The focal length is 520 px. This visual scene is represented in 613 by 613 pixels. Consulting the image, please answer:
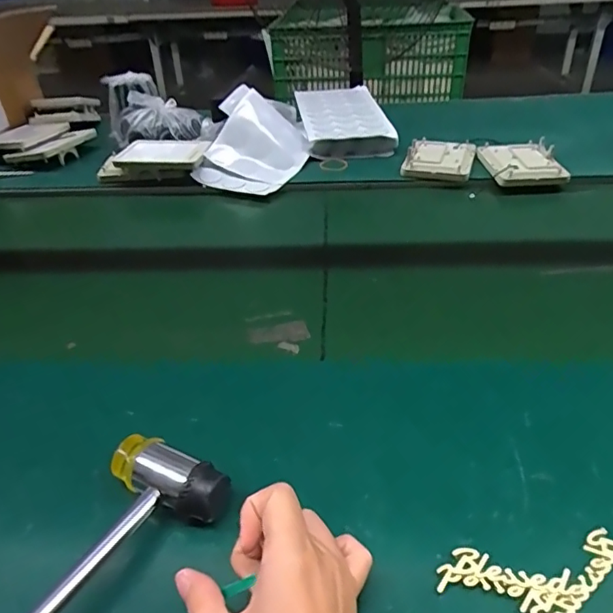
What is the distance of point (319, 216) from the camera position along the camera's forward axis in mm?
812

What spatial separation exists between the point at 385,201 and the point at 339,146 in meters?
0.162

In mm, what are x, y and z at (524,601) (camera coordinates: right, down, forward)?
(120, 162, 287)

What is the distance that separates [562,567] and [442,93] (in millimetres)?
1791

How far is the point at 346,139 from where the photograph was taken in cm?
86.5

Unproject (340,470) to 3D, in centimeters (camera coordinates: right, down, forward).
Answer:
(2.4, 11.5, 36.5)

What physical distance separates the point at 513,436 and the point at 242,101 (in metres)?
0.701

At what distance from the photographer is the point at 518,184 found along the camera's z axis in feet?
2.477

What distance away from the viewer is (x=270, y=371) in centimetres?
45.2

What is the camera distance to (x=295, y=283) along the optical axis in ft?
1.859

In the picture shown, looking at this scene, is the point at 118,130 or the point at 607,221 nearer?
the point at 607,221

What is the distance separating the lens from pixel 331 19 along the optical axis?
1653 mm

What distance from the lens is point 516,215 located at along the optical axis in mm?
771

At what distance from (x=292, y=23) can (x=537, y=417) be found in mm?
1605

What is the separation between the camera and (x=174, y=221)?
0.836m

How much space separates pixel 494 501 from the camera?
1.107ft

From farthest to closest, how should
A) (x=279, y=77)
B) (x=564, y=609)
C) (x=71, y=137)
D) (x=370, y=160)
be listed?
(x=279, y=77) > (x=71, y=137) > (x=370, y=160) > (x=564, y=609)

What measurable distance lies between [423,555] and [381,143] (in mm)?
709

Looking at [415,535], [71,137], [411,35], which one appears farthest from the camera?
[411,35]

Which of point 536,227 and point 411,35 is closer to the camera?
point 536,227

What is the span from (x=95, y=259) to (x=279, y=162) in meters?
0.354

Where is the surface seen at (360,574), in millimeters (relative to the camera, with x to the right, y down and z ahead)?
(29, 143, 278)
